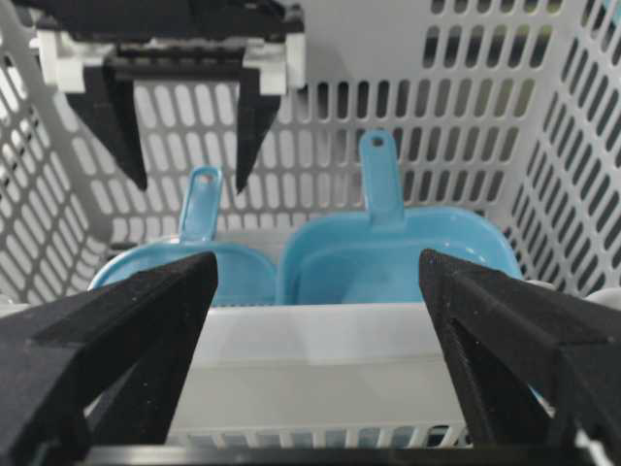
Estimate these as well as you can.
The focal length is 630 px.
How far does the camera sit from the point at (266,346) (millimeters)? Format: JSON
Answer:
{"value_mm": 191}
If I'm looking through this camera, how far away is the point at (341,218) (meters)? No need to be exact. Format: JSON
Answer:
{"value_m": 0.40}
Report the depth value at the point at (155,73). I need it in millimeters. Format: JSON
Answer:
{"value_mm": 310}
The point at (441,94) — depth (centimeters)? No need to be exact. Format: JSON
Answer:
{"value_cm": 47}
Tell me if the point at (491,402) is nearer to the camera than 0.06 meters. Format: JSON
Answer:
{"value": false}
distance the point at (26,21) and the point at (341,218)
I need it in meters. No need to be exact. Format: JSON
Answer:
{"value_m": 0.25}
